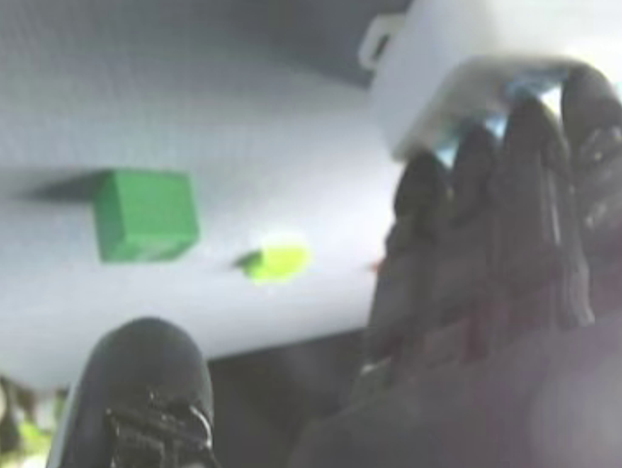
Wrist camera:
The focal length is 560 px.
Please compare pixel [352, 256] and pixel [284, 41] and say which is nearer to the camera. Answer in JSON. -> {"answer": "pixel [284, 41]"}
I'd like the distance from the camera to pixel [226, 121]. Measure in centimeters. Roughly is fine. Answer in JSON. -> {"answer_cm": 23}
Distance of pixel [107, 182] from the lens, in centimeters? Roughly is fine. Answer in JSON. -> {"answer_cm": 25}
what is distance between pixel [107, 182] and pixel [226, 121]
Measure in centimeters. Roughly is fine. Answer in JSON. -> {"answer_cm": 6}
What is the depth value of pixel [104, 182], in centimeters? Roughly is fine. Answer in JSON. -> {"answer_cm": 26}
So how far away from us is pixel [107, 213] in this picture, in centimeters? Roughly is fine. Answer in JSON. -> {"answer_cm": 25}
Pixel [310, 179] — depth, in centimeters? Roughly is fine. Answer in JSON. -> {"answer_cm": 30}
